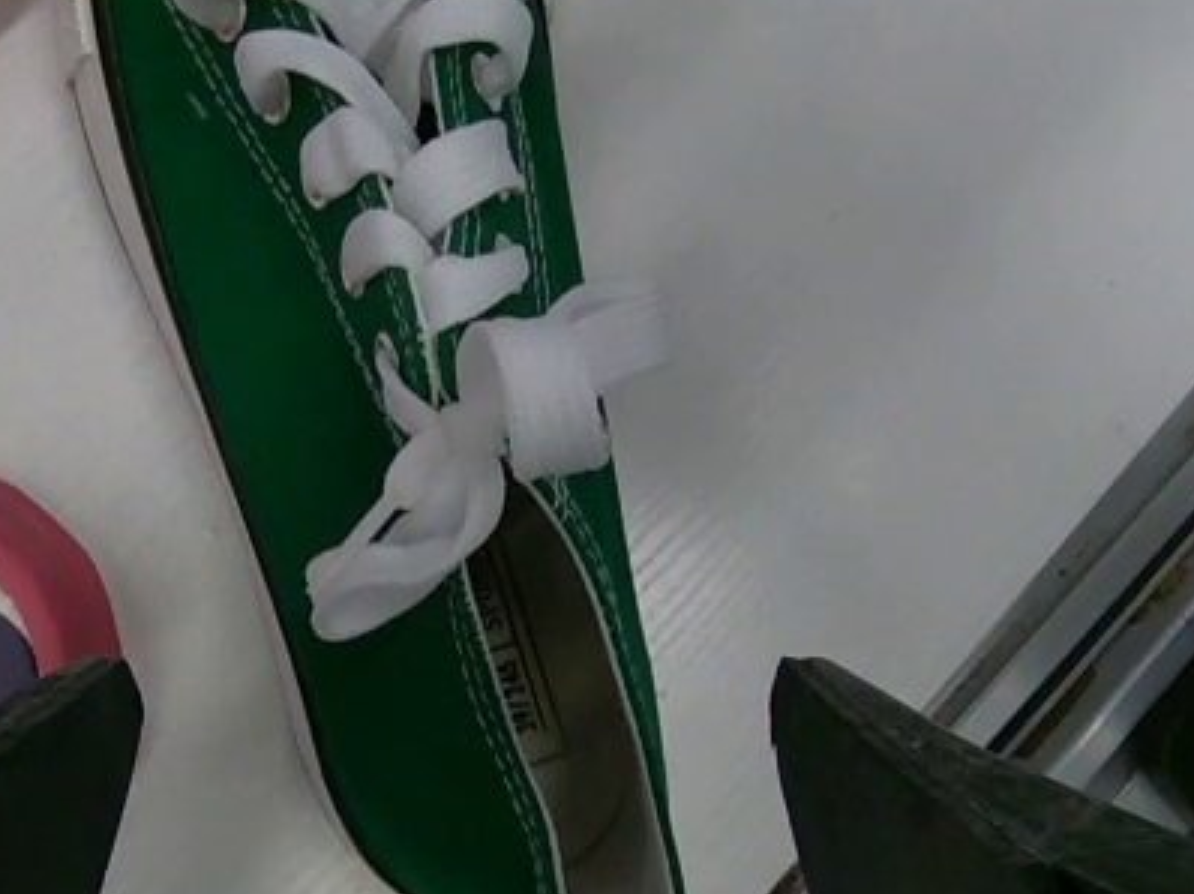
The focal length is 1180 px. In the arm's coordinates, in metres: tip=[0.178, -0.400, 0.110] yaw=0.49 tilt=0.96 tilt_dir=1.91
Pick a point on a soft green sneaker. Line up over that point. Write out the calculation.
Soft green sneaker: pixel (304, 10)
Spot straight below the gripper: (418, 669)
Gap right in the picture ≈ -0.017 m
Gap up in the picture ≈ 0.102 m
Picture right, in the arm's axes = (cos(yaw), sin(yaw)) = (cos(0.49), sin(0.49)) = (0.882, 0.471)
Picture up, in the arm's axes = (-sin(yaw), cos(yaw)) = (-0.471, 0.882)
Move = gap right · picture right + gap up · picture up = -0.017 · (0.882, 0.471) + 0.102 · (-0.471, 0.882) = (-0.063, 0.082) m
Target = tip + move = (0.178, -0.400) + (-0.063, 0.082) = (0.115, -0.318) m
Distance to move = √((-0.063)² + 0.082²) = 0.103 m
Already lined up (within 0.02 m)? 0.103 ≥ 0.02, so no
